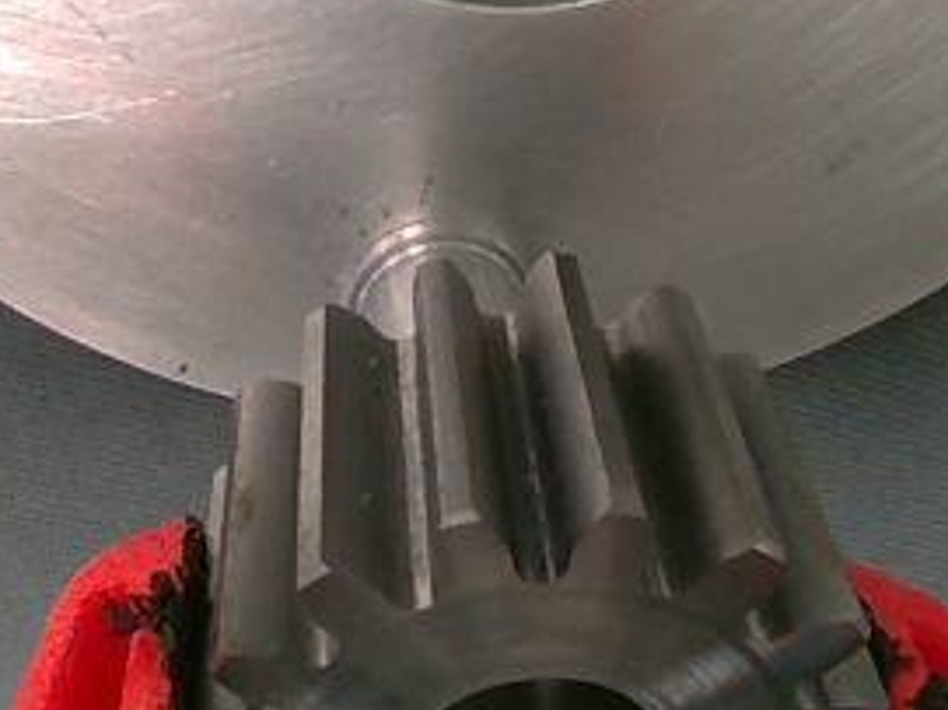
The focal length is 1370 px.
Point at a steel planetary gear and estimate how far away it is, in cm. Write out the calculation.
Location: (543, 624)
Endpoints: (213, 614), (857, 595)
Apparent span = √((857 − 213)² + (614 − 595)²) = 644 px
Actual span ≈ 3.6 cm
Distance from the camera = focal length × actual span / apparent span = 1370 × 3.6 / 644 = 7.7 cm
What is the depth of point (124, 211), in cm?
11.7
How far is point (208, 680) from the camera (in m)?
0.081
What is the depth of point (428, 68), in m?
0.112
